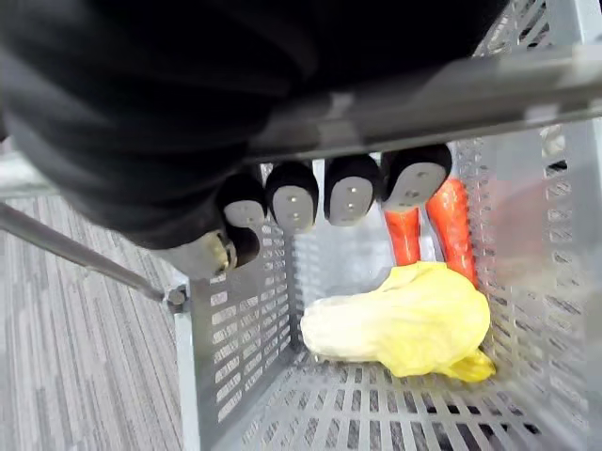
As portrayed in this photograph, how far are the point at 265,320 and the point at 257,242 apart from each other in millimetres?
198

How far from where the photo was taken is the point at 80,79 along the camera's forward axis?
0.043m

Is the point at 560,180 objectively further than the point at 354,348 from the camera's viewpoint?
No

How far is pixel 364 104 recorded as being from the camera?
0.066 metres

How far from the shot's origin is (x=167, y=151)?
5.7 cm

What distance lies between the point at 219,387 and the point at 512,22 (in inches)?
12.86

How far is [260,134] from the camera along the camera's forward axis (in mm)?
72

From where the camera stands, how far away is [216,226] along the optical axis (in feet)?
0.293

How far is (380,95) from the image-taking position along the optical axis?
6.5 cm

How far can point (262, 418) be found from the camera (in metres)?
0.237

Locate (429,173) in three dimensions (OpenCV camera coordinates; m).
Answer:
(0.039, -0.018, 0.081)

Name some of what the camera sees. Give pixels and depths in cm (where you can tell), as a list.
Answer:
- pale grey perforated plastic basket (235, 367): 23.3 cm
- pale yellow leafy cabbage (404, 325)

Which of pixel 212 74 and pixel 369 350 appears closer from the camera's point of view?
pixel 212 74

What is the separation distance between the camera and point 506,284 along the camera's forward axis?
24.5 cm

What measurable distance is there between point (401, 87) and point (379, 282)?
31.7cm

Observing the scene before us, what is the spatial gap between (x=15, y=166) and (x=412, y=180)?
0.432 feet

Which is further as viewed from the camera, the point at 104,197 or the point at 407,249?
the point at 407,249

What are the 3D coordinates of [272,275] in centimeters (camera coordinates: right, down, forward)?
(-2.4, 4.5, 32.8)
